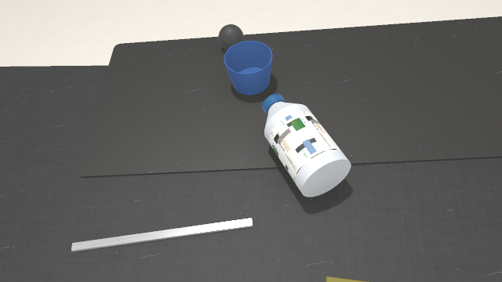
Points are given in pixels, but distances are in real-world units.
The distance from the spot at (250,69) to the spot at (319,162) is 23.6 cm.
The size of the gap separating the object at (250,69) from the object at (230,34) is 3.5 cm.
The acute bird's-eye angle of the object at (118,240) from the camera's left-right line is 6°.
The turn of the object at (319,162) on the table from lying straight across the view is 64°.
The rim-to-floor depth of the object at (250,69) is 4.5 cm.
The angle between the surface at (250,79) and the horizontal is 83°.
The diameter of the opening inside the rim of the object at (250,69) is 6.6 cm.
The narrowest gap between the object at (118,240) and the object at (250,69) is 19.4 cm.
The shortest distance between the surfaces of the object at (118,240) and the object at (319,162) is 6.5 cm.
